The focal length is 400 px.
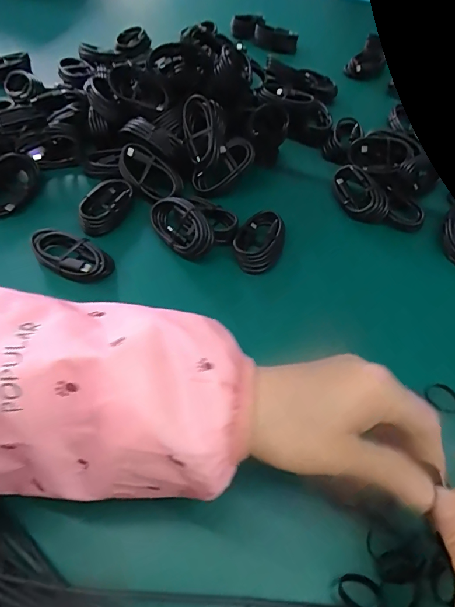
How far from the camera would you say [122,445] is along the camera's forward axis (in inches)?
7.49

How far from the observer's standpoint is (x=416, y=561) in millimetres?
262

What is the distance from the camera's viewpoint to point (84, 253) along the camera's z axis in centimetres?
38.4

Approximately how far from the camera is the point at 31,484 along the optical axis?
0.228 meters

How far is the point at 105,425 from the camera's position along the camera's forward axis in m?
0.191

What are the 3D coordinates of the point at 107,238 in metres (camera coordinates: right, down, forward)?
(-0.122, -0.066, 0.409)

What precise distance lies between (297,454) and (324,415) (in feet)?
0.081

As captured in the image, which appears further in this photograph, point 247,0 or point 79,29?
point 247,0

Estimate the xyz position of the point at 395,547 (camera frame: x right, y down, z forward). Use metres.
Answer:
(0.111, 0.161, 0.265)

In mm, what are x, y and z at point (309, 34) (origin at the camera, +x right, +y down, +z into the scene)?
(136, -447, 668)

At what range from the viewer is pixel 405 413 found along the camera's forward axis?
8.28 inches

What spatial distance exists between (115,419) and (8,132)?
0.391 metres

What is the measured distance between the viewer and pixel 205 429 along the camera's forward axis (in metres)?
0.181

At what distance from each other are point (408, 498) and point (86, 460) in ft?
0.558

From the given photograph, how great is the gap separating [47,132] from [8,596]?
0.419m

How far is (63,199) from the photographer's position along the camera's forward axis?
44.1cm

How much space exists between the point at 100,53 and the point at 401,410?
25.78 inches

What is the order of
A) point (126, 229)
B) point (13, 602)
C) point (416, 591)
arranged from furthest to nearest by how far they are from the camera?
1. point (126, 229)
2. point (416, 591)
3. point (13, 602)

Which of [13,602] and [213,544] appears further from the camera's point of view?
[213,544]

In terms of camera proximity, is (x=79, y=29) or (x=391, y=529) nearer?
(x=391, y=529)

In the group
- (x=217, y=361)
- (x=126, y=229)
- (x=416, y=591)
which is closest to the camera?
(x=217, y=361)

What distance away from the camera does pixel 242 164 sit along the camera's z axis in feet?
1.439

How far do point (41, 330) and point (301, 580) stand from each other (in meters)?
0.218
